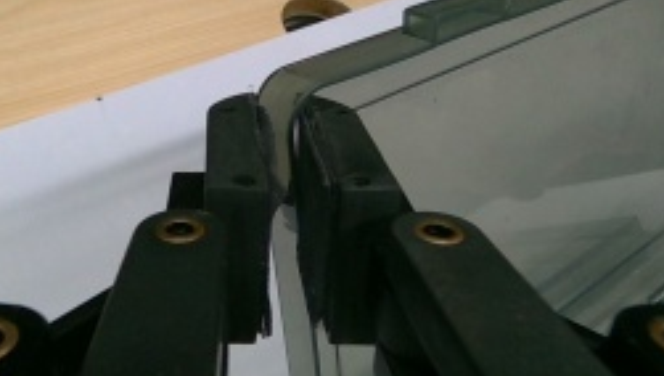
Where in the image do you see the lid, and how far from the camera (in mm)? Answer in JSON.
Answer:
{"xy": [540, 133], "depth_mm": 182}

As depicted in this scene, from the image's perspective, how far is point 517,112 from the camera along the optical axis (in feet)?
0.561

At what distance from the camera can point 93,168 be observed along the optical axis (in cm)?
22.4

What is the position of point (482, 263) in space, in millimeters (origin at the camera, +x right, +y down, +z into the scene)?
(17, 9, 71)

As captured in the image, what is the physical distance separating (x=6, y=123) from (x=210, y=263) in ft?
0.734

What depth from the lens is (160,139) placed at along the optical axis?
0.240 metres

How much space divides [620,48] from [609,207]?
64mm

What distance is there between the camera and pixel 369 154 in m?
0.089

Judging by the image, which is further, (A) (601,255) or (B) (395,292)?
(A) (601,255)

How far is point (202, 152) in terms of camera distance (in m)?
0.244

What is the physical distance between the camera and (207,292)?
2.46 inches

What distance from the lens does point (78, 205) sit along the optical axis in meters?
0.214

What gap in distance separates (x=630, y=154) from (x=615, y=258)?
0.047 m

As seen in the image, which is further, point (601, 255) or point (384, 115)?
point (601, 255)

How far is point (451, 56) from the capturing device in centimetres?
13.7

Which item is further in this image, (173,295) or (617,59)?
(617,59)

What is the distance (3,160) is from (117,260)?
0.064m

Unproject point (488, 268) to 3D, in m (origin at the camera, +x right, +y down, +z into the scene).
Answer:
(0.018, 0.009, 0.071)
